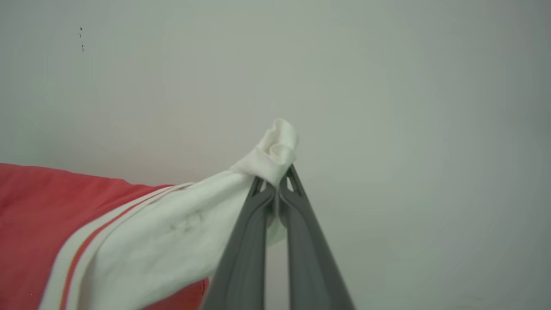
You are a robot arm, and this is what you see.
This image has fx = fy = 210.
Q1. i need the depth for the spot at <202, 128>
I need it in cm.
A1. 31.4

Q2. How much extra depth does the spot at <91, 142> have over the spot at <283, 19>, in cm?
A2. 5.7

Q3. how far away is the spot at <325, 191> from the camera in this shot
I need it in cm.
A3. 32.1

